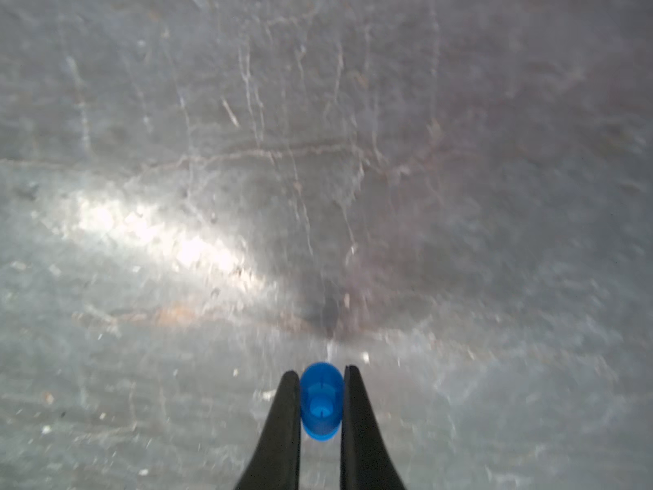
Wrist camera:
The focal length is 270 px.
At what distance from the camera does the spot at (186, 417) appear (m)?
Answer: Roughly 0.131m.
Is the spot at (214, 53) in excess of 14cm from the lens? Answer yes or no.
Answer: no
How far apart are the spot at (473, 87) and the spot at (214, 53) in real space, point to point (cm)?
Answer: I get 7.0cm.
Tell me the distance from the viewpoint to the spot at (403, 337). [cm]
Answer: 11.6cm, roughly.
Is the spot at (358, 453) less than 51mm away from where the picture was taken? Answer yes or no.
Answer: no
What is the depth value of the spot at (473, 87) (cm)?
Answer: 7.6cm.
